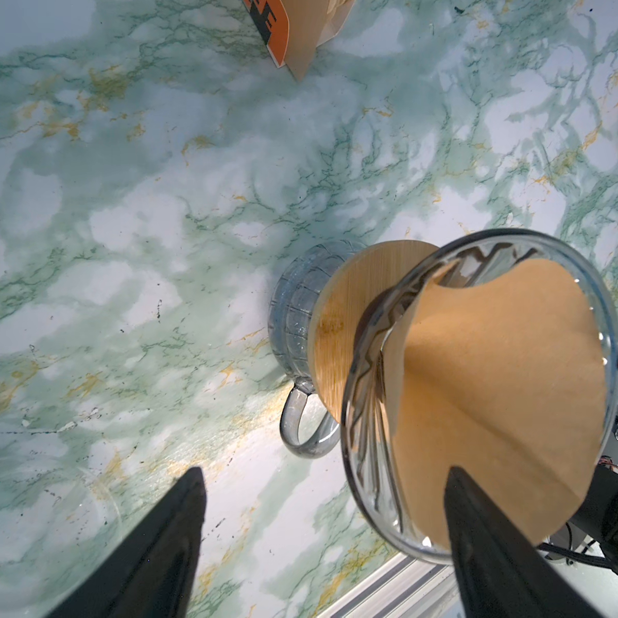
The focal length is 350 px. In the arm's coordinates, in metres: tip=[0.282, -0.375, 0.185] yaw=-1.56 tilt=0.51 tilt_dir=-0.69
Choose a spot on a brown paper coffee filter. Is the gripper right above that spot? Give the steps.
Brown paper coffee filter: pixel (495, 387)
Going straight down, the gripper lands at: (238, 341)
Gap right in the image ≈ 0.091 m
Gap up in the image ≈ 0.005 m (measured parallel to the ground, though from here the point appears below the landing spot)
Image right, in the arm's axes = (cos(yaw), sin(yaw)) = (cos(-1.56), sin(-1.56)) = (0.011, -1.000)
Image up, in the arm's axes = (-sin(yaw), cos(yaw)) = (1.000, 0.011)
Move = gap right * image right + gap up * image up = 0.091 * (0.011, -1.000) + 0.005 * (1.000, 0.011) = (0.006, -0.091) m
New position = tip + move = (0.282, -0.375) + (0.006, -0.091) = (0.288, -0.466) m
Distance to move = sqrt(0.006^2 + (-0.091)^2) = 0.091 m
Lined up (within 0.02 m)? 0.091 >= 0.02, so no
